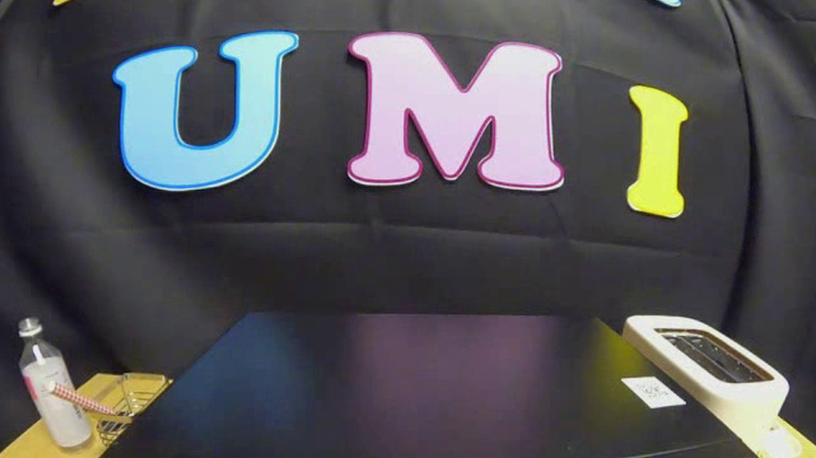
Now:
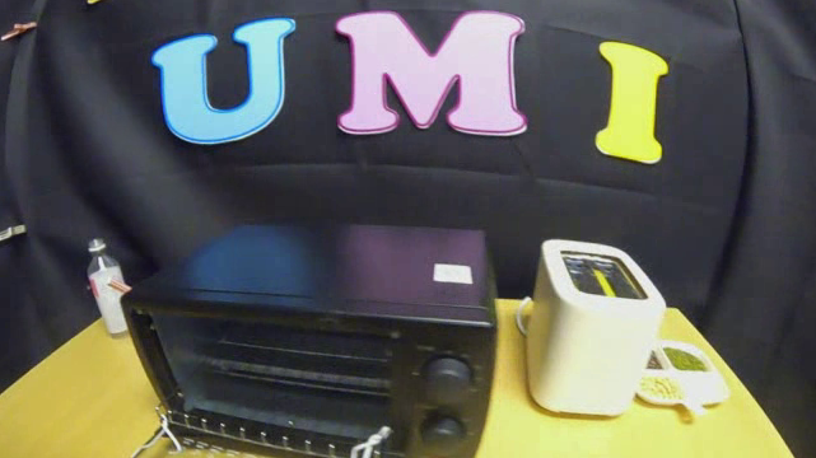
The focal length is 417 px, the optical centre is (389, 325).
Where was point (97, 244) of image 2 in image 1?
[30, 327]
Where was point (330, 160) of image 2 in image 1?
[331, 219]
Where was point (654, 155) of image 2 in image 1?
[678, 209]
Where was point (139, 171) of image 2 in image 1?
[83, 222]
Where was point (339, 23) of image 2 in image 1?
[354, 44]
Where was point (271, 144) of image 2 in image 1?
[256, 195]
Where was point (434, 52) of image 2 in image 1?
[466, 88]
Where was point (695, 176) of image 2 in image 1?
[709, 228]
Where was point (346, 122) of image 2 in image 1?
[358, 170]
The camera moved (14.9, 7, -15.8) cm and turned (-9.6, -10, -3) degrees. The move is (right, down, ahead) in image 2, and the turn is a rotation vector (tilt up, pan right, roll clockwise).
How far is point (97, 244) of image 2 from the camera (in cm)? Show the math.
Same point in image 1: (30, 327)
Lens distortion: too large to triangulate
Depth ≈ 59.7 cm
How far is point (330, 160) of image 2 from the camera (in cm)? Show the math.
Same point in image 1: (331, 219)
Lens distortion: too large to triangulate
Depth ≈ 75.8 cm
